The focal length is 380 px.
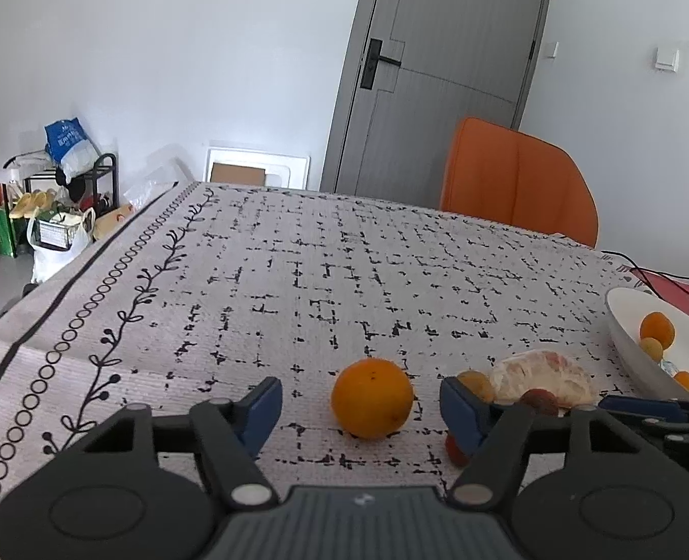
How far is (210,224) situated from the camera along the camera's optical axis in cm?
35.0

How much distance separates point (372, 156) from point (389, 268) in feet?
4.716

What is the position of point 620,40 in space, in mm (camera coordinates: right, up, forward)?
(995, 906, 895)

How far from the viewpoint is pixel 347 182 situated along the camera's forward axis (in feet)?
5.579

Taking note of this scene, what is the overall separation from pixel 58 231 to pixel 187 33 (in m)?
0.988

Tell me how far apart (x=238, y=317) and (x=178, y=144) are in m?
1.615

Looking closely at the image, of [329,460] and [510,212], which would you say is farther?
[510,212]

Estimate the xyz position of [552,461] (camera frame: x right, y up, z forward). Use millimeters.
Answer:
(111, -97, 163)

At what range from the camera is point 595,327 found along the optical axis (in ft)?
1.006

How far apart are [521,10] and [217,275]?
6.260 ft

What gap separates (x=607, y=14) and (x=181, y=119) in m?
1.862

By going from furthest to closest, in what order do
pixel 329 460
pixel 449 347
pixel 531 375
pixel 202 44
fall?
pixel 202 44, pixel 449 347, pixel 531 375, pixel 329 460

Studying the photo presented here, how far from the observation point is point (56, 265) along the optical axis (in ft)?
4.008

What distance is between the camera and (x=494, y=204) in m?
0.775

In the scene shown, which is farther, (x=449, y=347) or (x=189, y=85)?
(x=189, y=85)

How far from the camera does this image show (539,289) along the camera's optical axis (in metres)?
0.352

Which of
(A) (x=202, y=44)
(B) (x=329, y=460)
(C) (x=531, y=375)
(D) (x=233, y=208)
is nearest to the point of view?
(B) (x=329, y=460)

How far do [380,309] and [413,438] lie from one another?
107 millimetres

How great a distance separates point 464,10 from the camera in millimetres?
1328

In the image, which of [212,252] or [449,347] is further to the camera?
[212,252]

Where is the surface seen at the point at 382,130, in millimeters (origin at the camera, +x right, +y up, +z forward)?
(162, 671, 1593)

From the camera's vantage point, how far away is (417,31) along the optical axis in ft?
4.505

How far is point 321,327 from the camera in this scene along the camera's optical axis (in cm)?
23.5
